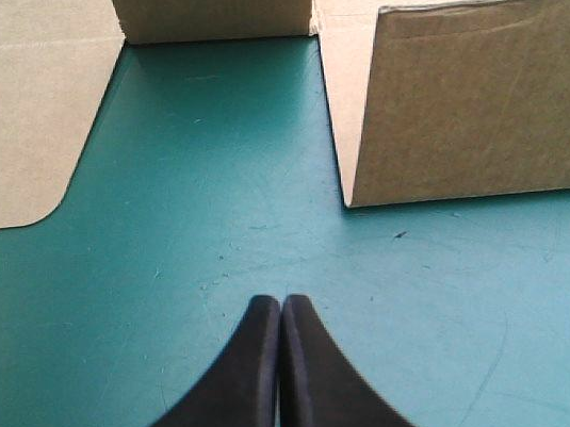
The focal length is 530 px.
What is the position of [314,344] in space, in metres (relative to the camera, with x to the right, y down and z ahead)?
(0.005, 0.024, 0.096)

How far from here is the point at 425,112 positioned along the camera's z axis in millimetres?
187

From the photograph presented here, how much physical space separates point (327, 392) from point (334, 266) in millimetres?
146

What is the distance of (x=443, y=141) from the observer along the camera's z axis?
20.2 cm

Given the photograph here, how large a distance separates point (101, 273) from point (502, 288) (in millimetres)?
168

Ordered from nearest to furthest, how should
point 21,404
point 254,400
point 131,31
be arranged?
point 254,400, point 21,404, point 131,31

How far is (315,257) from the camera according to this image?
227 mm

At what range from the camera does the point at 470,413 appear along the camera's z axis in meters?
0.205

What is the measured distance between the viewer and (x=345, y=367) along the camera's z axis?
0.089m

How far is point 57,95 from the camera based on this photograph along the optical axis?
0.839ft

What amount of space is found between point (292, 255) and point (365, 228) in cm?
3.5

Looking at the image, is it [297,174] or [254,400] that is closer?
[254,400]

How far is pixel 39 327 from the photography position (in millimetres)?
214

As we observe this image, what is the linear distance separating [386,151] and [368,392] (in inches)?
5.29

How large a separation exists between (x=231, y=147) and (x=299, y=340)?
0.162 metres

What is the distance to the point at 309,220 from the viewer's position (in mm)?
234

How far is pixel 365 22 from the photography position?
275 mm

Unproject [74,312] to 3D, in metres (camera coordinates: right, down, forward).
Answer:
(-0.086, 0.040, 0.216)

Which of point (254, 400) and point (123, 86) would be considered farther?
point (123, 86)

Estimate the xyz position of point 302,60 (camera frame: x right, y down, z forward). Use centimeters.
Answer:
(0.9, -7.8, 26.7)

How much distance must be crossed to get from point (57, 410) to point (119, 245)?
6.7 cm

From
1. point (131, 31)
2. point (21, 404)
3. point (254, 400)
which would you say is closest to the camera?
point (254, 400)

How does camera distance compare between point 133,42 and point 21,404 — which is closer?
point 21,404
